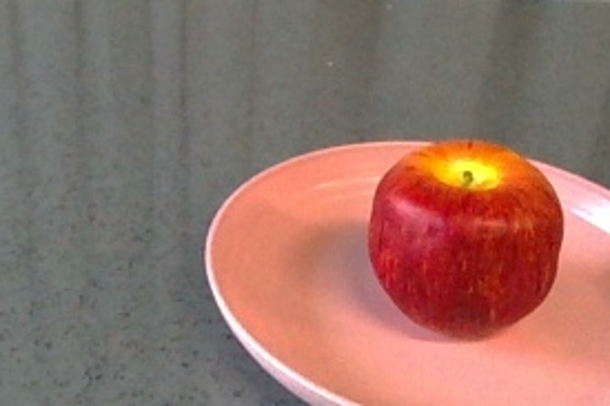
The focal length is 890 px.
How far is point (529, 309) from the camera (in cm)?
32.1
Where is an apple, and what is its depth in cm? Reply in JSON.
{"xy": [469, 216], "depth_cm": 30.2}
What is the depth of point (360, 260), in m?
0.380
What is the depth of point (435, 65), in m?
0.601
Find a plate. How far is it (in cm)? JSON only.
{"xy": [591, 373], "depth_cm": 31.9}
